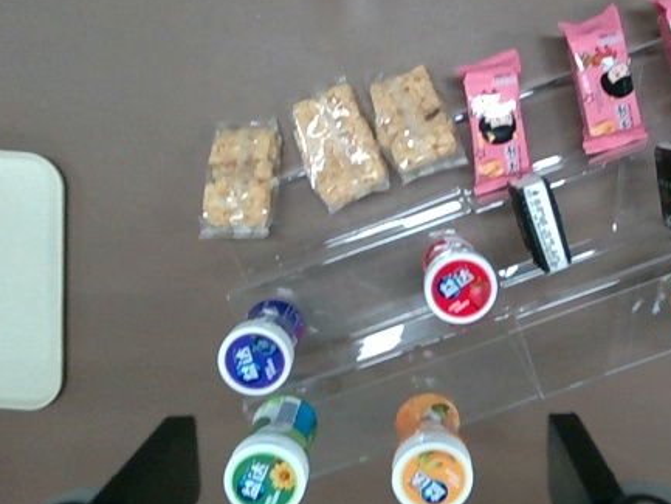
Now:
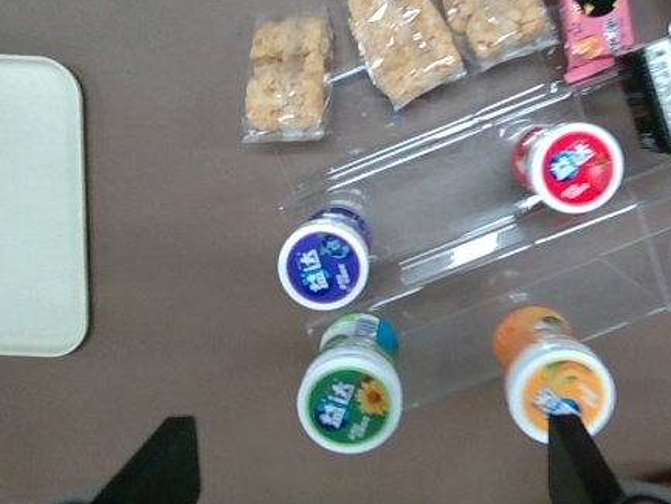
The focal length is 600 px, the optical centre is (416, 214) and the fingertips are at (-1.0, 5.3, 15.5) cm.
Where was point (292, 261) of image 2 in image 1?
[229, 355]
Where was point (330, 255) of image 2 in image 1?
[260, 351]
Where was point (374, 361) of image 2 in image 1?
[287, 447]
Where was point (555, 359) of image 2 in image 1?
[427, 449]
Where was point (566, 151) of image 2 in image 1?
[452, 274]
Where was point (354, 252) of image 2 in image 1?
[279, 349]
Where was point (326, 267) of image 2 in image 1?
[256, 361]
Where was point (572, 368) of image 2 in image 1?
[440, 456]
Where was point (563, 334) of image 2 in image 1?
[442, 424]
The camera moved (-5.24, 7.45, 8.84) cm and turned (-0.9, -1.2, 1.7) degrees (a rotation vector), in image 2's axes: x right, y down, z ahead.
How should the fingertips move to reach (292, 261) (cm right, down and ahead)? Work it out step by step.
In image 1: (229, 355)
Lens distortion: small
Corrected for the turn = (229, 355) rotated by (0.9, 1.2, -1.7) degrees = (247, 349)
Parallax in y = 349 - 261 = 88 px
Pixels from centre = 349 - 214 = 135 px
Depth = (focal length * move down - pixels from centre * move ahead) / parallax = (600 * 7.45 - 135 * 8.84) / 88 = (4470 - 1193.4) / 88 = 3276.6 / 88 = 37.2 cm
Right of the camera = (x - centre x) * depth / focal length = (292 - 416) * 37.2 / 600 = -7.7 cm
Down from the camera = (y - centre y) * depth / focal length = (261 - 214) * 37.2 / 600 = 2.9 cm
Offset = (right, down, depth) - fingertips = (-7.7, 2.9, 37.2) - (-1.0, 5.3, 15.5) = (-6.7, -2.4, 21.7) cm
If I closed now, would that point be between the fingertips? no
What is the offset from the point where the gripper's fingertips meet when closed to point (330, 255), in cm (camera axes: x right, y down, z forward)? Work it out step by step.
In image 1: (260, 351)
Lens distortion: small
Corrected for the turn = (260, 351) rotated by (0.9, 1.2, -1.7) degrees = (278, 345)
Parallax in y = 345 - 255 = 90 px
Pixels from centre = 345 - 214 = 131 px
Depth = (focal length * move down - pixels from centre * move ahead) / parallax = (600 * 7.45 - 131 * 8.84) / 90 = (4470 - 1158.04) / 90 = 3311.96 / 90 = 36.8 cm
Right of the camera = (x - centre x) * depth / focal length = (330 - 416) * 36.8 / 600 = -5.3 cm
Down from the camera = (y - centre y) * depth / focal length = (255 - 214) * 36.8 / 600 = 2.5 cm
Offset = (right, down, depth) - fingertips = (-5.3, 2.5, 36.8) - (-1.0, 5.3, 15.5) = (-4.3, -2.8, 21.3) cm
If I closed now, would that point be between the fingertips? no
